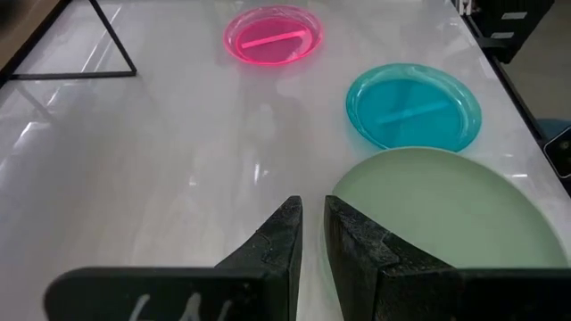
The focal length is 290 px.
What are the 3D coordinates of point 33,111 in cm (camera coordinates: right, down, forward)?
(-35.4, -7.3, 39.7)

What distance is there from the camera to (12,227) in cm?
30.1

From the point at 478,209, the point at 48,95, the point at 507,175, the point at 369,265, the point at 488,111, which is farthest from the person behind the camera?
the point at 48,95

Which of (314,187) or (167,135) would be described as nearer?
(314,187)

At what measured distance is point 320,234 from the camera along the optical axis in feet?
0.896

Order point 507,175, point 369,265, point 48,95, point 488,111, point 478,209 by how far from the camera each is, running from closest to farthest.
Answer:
point 369,265
point 478,209
point 507,175
point 488,111
point 48,95

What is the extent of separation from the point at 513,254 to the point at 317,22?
1.354 ft

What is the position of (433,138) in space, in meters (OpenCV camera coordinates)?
(0.171, -0.029, 0.338)

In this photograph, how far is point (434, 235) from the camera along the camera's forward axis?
0.272 metres

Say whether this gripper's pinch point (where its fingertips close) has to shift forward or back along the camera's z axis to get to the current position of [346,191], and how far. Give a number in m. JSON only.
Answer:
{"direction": "forward", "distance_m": 0.188}

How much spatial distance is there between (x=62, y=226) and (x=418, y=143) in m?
0.400

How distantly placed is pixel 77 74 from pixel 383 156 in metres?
0.456

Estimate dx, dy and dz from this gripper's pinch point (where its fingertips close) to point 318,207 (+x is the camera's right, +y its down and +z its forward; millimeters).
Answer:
(21, 26, 190)

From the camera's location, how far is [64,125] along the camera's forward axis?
0.380 metres

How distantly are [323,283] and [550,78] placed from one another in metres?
1.972

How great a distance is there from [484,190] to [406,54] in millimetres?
244

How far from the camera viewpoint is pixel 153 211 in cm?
30.5

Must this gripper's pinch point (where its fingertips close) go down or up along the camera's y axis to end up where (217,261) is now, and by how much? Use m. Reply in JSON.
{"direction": "down", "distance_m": 0.074}

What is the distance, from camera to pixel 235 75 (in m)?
0.421

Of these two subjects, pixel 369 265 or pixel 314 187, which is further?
pixel 314 187

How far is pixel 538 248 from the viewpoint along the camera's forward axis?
23.7 cm

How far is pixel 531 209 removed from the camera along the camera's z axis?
25.0cm

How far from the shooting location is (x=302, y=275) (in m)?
0.263

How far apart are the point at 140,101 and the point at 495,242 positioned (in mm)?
445

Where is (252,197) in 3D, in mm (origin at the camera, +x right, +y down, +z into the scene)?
(-37, 36, 309)

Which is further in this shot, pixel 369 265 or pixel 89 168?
pixel 89 168

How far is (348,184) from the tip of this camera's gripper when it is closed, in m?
0.196
